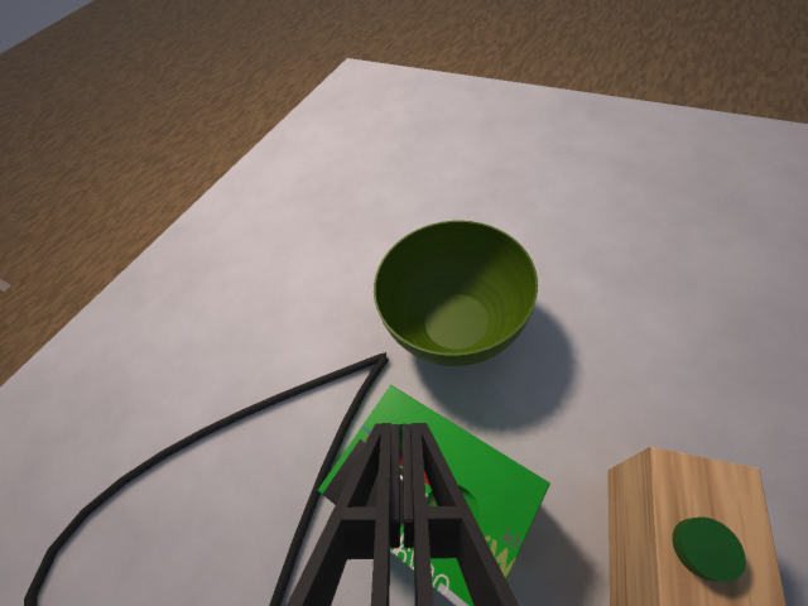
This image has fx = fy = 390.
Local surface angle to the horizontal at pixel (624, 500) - 90 degrees
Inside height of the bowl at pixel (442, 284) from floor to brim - 5.0 centimetres
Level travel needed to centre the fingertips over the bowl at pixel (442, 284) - 11.1 centimetres
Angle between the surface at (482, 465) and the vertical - 90 degrees
